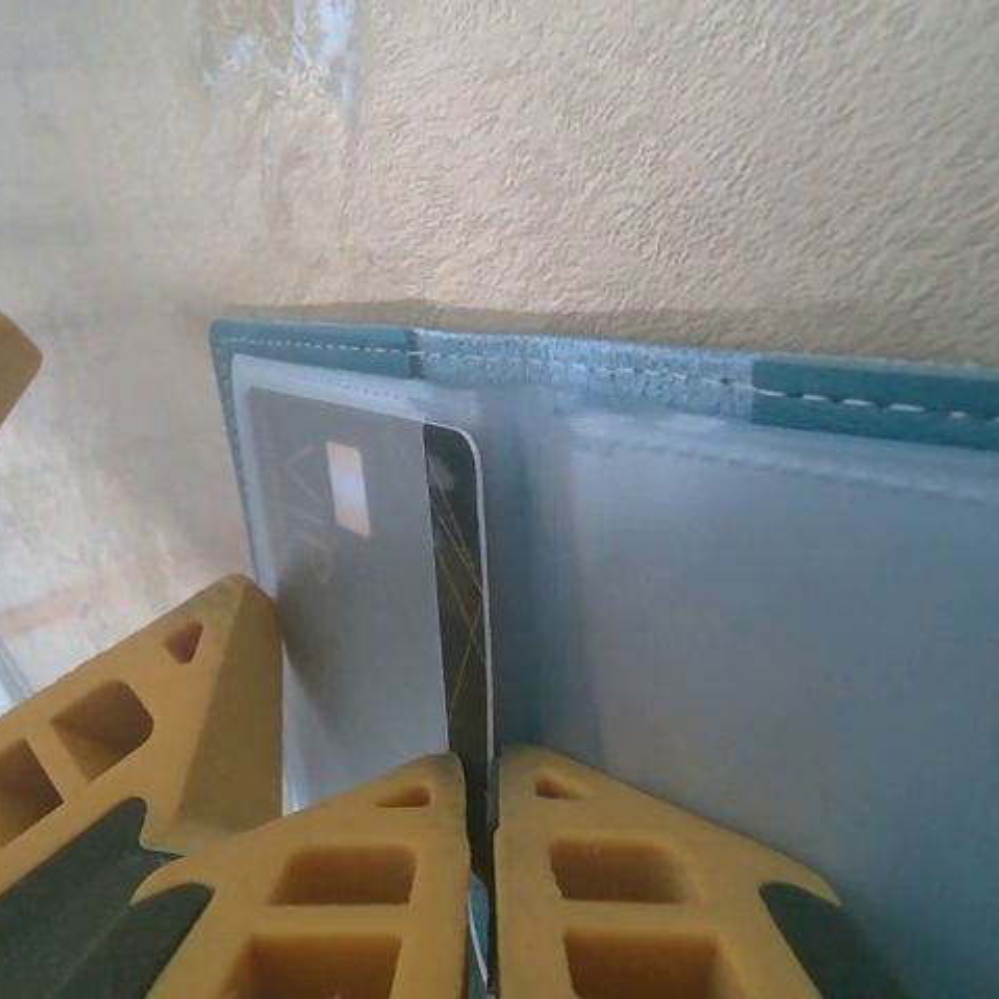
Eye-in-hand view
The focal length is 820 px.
- If the robot picked up the dark card at x=456, y=606 and set it down at the card holder at x=862, y=687, would the object move farther from the camera or closer to the camera?
a) closer b) farther
- a) closer
- Should the gripper translate right or left in the image frame to decrease separation from the card holder at x=862, y=687?
a) left b) right
- b) right
- Across the image, toward the card holder at x=862, y=687, which way does the dark card at x=456, y=606 need to go? Left or right?
a) right b) left
- a) right
- Should the gripper move down or up in the image if it needs to back off from the dark card at x=456, y=606?
a) down b) up
- a) down
